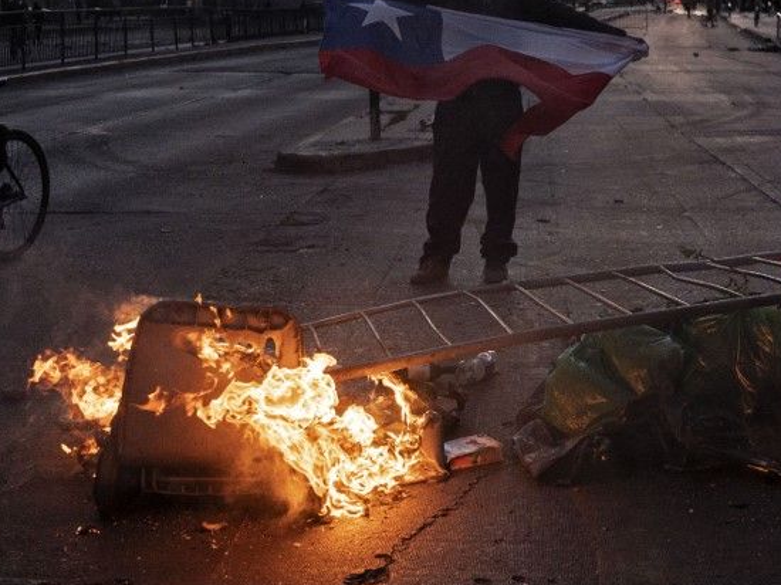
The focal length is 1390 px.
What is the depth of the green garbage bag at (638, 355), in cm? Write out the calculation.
Edge pixels: (607, 331), (655, 391)
Actual size ≈ 26.1 cm
Size in pixels = √((655 - 607)² + (391 - 331)²) = 77 px
Distance = focal length × actual size / size in pixels = 1390 × 26.1 / 77 = 471.2 cm
